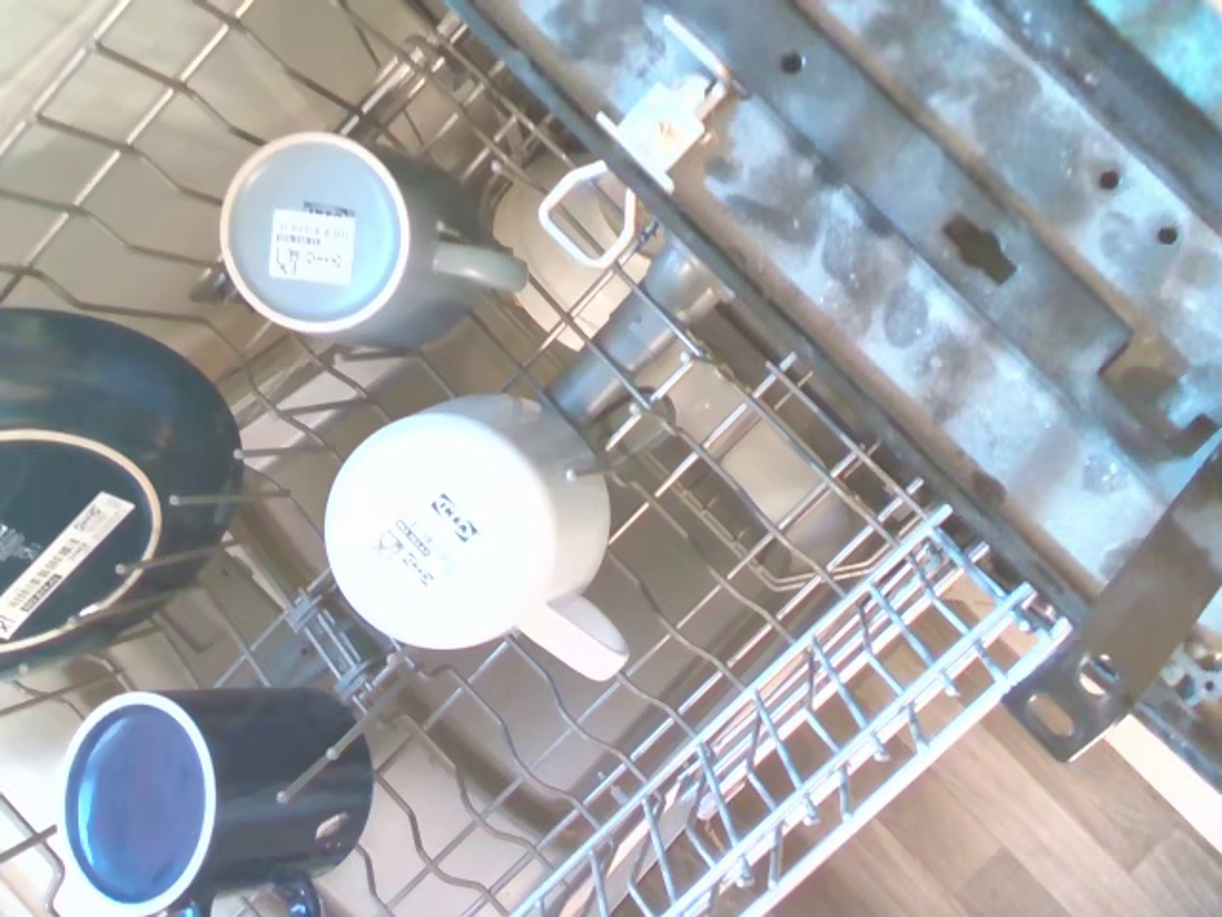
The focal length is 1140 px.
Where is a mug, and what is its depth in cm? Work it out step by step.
Position in the image: (468, 526)
Edge pixels: (330, 496), (606, 547)
Apparent span = sqrt((606 - 330)^2 + (547 - 496)^2) = 281 px
Actual span: about 11.1 cm
Depth = focal length * actual span / apparent span = 1140 * 11.1 / 281 = 45.0 cm
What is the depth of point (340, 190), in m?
0.449
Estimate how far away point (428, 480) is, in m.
0.430
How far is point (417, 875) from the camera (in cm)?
56.0
